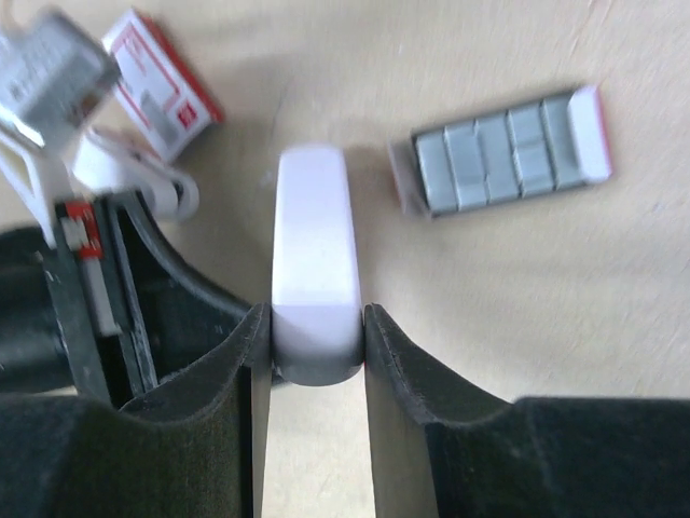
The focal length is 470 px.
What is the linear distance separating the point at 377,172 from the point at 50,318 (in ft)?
0.490

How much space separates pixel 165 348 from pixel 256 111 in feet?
0.400

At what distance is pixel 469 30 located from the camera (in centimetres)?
20.0

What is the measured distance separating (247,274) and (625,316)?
18.0 cm

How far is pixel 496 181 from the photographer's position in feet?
0.660

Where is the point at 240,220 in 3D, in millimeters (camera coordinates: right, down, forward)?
(-55, -20, 247)

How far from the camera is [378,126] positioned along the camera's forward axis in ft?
0.715

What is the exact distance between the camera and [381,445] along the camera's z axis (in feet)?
0.351

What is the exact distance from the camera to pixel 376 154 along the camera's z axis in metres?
0.221

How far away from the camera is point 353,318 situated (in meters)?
0.134

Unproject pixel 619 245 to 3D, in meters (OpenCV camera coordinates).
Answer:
(0.115, -0.006, 0.200)

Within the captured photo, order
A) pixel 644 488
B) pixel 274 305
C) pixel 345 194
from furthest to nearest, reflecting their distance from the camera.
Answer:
pixel 345 194 > pixel 274 305 > pixel 644 488

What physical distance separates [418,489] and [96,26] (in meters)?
0.284

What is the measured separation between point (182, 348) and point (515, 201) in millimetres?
158

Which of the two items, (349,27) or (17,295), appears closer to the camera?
(17,295)

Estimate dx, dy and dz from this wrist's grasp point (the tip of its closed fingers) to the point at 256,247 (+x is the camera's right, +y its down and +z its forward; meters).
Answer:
(-0.039, -0.024, 0.098)

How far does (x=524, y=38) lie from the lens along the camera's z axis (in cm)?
19.5

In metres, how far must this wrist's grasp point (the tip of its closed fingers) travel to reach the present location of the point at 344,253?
0.021

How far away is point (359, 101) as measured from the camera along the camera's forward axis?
218 mm

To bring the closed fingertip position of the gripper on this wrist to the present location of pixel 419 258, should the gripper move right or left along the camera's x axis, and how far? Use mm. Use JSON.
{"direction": "right", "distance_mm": 43}

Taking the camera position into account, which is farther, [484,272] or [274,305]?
[484,272]

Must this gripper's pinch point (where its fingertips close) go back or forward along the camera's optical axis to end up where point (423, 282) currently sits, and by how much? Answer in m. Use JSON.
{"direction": "forward", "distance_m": 0.077}

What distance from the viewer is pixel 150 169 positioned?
232 millimetres

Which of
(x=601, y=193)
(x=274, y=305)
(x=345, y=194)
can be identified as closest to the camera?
(x=274, y=305)

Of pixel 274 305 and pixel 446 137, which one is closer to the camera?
pixel 274 305

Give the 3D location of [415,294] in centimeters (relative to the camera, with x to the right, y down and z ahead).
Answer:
(3.4, 1.7, 22.8)

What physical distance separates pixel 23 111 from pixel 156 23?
121mm
